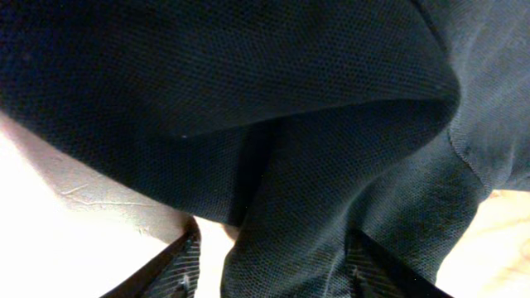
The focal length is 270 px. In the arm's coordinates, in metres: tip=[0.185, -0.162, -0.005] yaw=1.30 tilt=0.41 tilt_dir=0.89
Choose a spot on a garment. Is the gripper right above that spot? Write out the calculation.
Garment: at (315, 120)
Going straight down, the gripper lands at: (264, 244)
Offset right in the picture ≈ 0.011 m
Offset up in the picture ≈ 0.051 m
Picture right, in the arm's axes = (cos(yaw), sin(yaw)) = (cos(1.30), sin(1.30)) = (0.267, 0.964)
Picture up, in the arm's axes = (-sin(yaw), cos(yaw)) = (-0.964, 0.267)
Move = offset right × picture right + offset up × picture up = 0.011 × (0.267, 0.964) + 0.051 × (-0.964, 0.267) = (-0.046, 0.024) m
Goal = tip + move = (0.185, -0.162) + (-0.046, 0.024) = (0.139, -0.138) m
Distance to move = √((-0.046)² + 0.024²) = 0.052 m
Lined up (within 0.02 m)? 0.052 ≥ 0.02, so no
